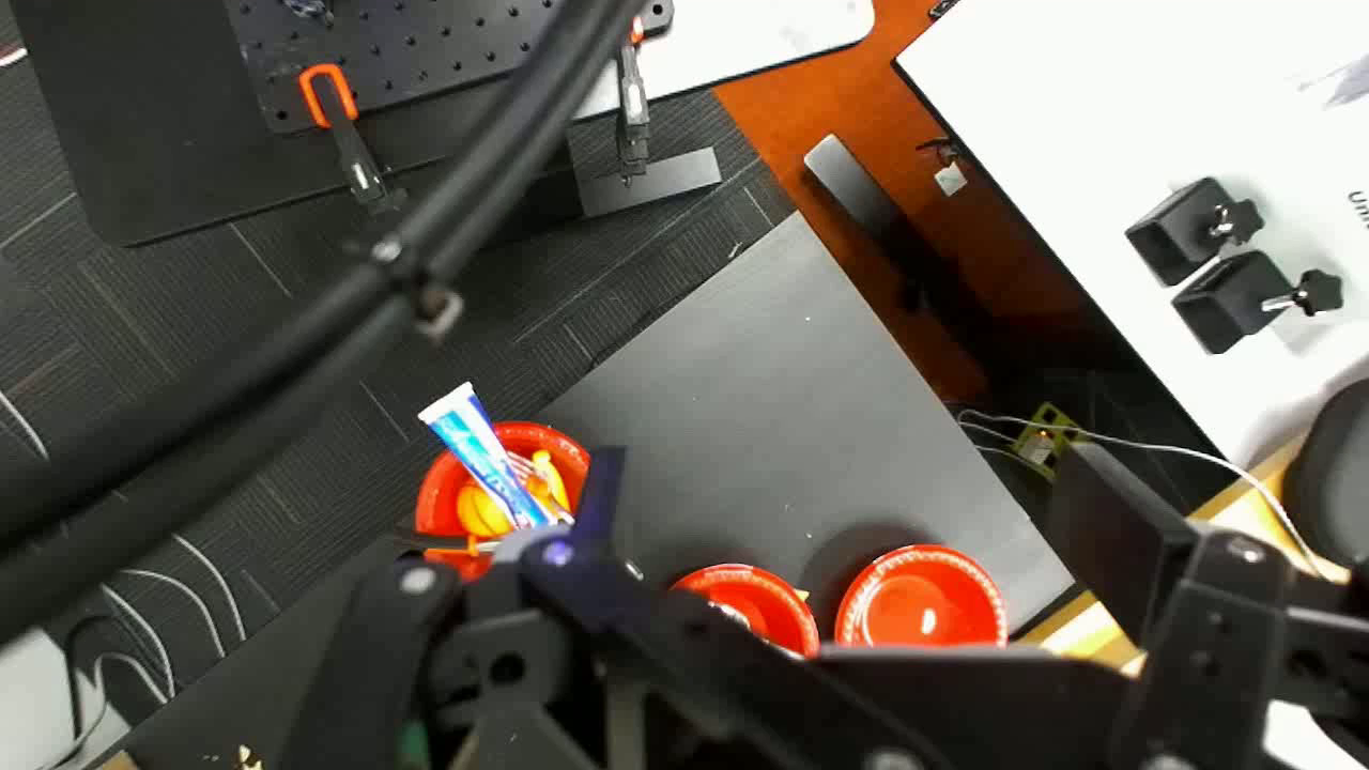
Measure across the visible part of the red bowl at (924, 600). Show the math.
Physical span ≈ 16.0 cm
Edge pixels: (845, 596), (1000, 596)
Span in pixels = 1000 − 845 = 155 px
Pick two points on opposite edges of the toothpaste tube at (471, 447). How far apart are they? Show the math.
Physical span ≈ 13.3 cm
Edge pixels: (443, 397), (518, 527)
Span in pixels = √((518 − 443)² + (527 − 397)²) = 150 px
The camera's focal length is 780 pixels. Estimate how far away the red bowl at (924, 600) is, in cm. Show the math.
Depth = focal length × physical span / span in pixels = 780 × 16.0 / 155 = 80.5 cm
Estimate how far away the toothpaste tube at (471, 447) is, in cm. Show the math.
Depth = focal length × physical span / span in pixels = 780 × 13.3 / 150 = 69.2 cm
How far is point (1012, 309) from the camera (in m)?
1.440
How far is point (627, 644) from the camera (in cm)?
9.0
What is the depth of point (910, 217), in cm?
156.2
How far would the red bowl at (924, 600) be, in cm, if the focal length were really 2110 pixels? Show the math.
Depth = focal length × physical span / span in pixels = 2110 × 16.0 / 155 = 217.8 cm
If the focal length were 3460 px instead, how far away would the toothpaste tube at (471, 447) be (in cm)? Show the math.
Depth = focal length × physical span / span in pixels = 3460 × 13.3 / 150 = 306.8 cm
